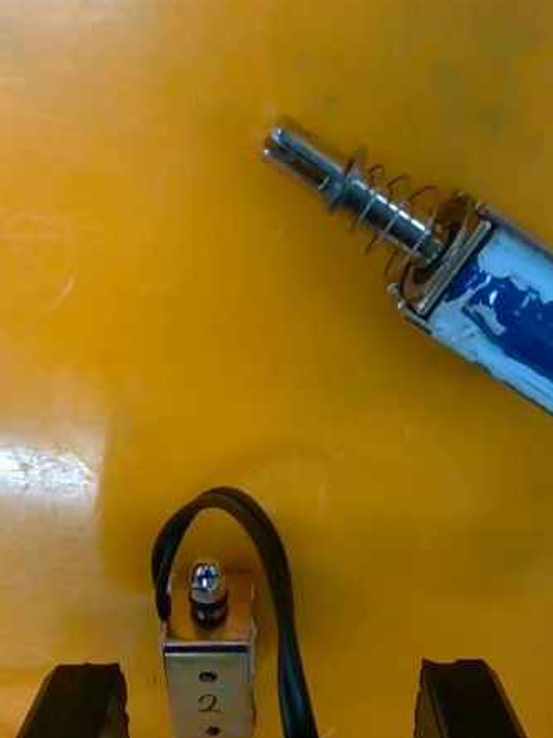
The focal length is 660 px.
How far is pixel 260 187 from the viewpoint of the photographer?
0.081 metres

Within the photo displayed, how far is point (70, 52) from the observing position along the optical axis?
0.073m

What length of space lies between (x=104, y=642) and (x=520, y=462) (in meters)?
0.080

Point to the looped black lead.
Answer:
(282, 638)

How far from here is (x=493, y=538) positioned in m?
0.108

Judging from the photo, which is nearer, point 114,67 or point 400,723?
point 114,67

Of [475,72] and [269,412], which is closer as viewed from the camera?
[475,72]

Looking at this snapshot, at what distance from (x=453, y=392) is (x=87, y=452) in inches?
2.16

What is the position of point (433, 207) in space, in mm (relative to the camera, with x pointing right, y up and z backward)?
(20, 20, -82)

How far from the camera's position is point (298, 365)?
0.092m

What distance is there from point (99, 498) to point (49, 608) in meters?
0.027

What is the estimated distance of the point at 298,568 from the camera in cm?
11.1

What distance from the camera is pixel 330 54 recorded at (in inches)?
2.92

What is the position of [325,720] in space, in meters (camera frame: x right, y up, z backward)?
(0.010, -0.071, -0.132)

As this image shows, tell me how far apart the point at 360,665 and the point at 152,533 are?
0.050 metres

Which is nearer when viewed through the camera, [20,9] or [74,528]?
[20,9]

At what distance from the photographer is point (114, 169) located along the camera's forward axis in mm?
79

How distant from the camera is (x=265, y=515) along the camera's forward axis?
0.343ft
